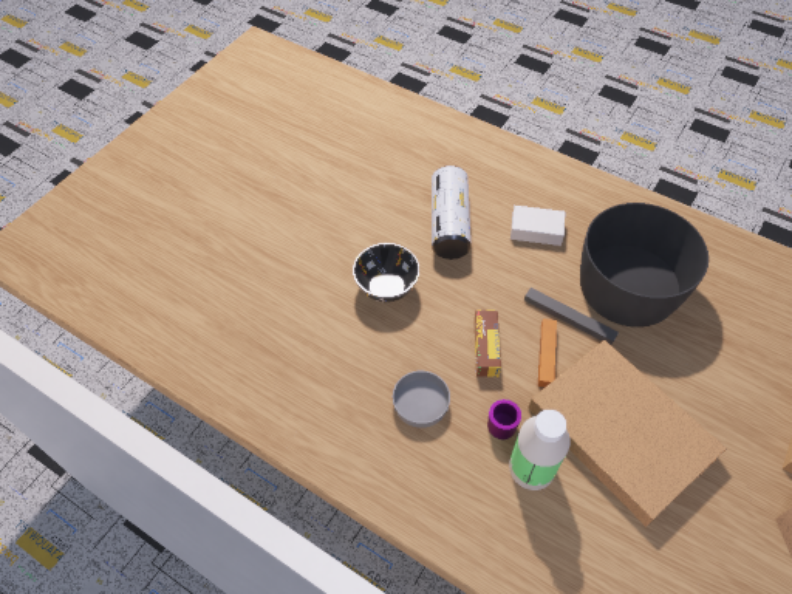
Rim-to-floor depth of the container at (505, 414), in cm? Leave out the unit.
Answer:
2.6
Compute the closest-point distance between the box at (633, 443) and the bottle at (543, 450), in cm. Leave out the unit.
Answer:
2.2
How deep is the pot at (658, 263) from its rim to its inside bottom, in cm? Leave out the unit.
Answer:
7.6
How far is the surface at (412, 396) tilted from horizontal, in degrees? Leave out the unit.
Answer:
0
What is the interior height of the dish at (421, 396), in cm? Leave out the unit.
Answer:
1.7
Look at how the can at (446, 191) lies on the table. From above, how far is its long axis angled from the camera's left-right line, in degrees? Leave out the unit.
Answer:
89
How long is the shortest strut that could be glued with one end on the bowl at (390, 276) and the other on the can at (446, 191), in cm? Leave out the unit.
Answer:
3.6
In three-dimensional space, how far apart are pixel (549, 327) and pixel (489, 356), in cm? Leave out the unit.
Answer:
9.4
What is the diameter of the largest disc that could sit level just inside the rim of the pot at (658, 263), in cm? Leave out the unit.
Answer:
14.6
